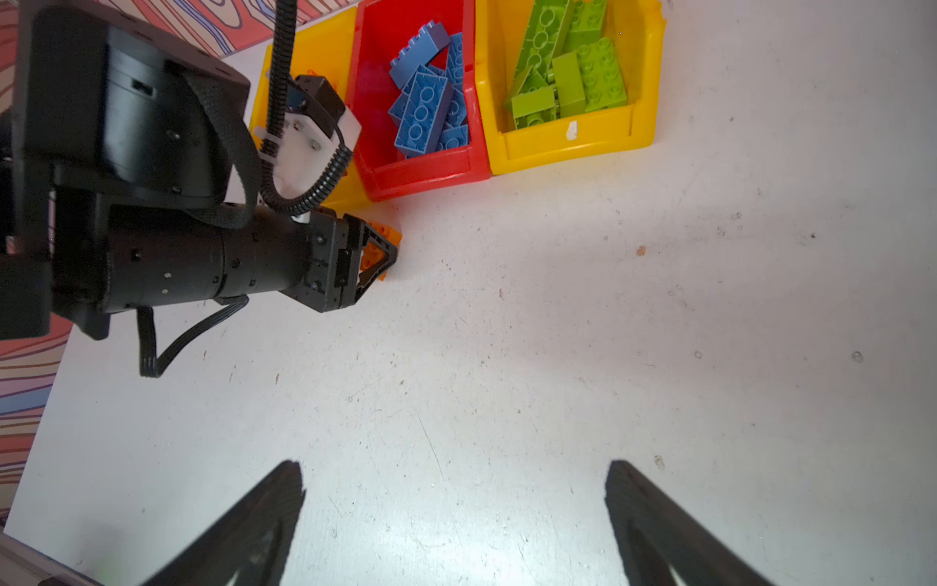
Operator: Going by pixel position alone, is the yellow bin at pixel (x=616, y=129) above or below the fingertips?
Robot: In the photo, the yellow bin at pixel (x=616, y=129) is above the fingertips.
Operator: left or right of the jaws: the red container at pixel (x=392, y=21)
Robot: Going by the photo, left.
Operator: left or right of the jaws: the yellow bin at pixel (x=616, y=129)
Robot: Going by the photo, right.
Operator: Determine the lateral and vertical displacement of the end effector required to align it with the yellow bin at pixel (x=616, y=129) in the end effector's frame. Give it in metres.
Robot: The sideways and vertical offset from the gripper's axis to the yellow bin at pixel (x=616, y=129) is 0.125 metres to the right and 0.080 metres up.
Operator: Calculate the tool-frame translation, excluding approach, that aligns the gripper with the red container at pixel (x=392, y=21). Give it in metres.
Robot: You'd move 0.053 metres to the left and 0.167 metres up.
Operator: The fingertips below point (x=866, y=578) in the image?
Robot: No.
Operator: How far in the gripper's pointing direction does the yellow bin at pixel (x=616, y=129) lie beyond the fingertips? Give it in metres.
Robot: 0.201 metres ahead.
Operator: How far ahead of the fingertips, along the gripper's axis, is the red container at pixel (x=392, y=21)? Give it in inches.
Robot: 13.7 inches.
